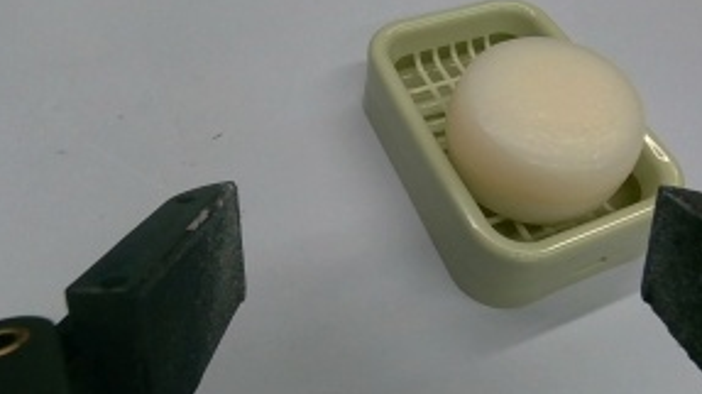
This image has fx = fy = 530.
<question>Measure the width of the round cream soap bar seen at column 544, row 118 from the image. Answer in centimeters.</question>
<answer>Close to 6.2 centimeters.</answer>
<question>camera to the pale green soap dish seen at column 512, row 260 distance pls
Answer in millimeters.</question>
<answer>It's 166 millimeters away.</answer>
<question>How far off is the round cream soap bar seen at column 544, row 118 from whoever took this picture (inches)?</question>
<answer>Estimated at 6.7 inches.</answer>
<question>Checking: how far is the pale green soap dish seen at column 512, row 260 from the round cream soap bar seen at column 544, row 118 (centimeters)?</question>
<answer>It comes to 4.7 centimeters.</answer>
